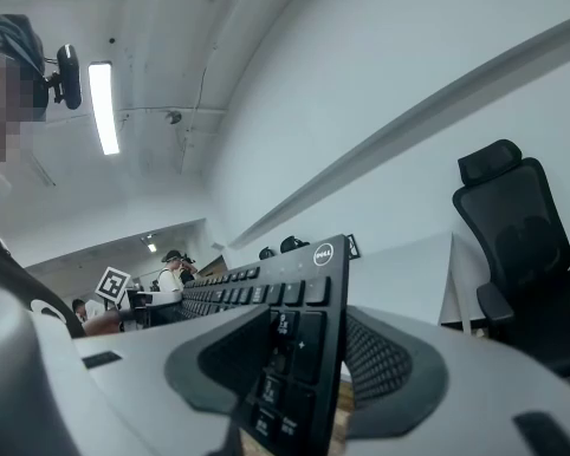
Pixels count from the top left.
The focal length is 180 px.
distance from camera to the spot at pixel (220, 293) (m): 0.177
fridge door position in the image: not in the image
